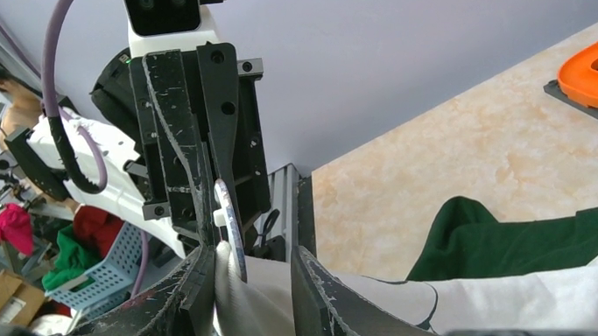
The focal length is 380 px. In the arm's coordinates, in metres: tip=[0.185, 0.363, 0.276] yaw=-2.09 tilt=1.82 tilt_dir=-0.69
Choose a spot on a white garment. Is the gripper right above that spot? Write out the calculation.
White garment: at (577, 298)
Spot straight below the gripper: (252, 253)
Offset right in the picture: about 0.140 m
Offset up in the picture: about 0.080 m (as if seen from straight overhead; perspective puts the point's pixel below the landing spot)
Picture right, in the arm's axes = (cos(yaw), sin(yaw)) = (cos(-2.09), sin(-2.09)) = (-0.496, -0.868)
Picture up, in the arm's axes = (-sin(yaw), cos(yaw)) = (0.868, -0.496)
Move = offset right * picture right + offset up * picture up = 0.140 * (-0.496, -0.868) + 0.080 * (0.868, -0.496) = (0.000, -0.161) m
Target = tip + move = (0.185, 0.363) + (0.000, -0.161) = (0.185, 0.202) m
Distance to move = sqrt(0.000^2 + (-0.161)^2) = 0.161 m
Lined up (within 0.02 m)? 0.161 >= 0.02, so no
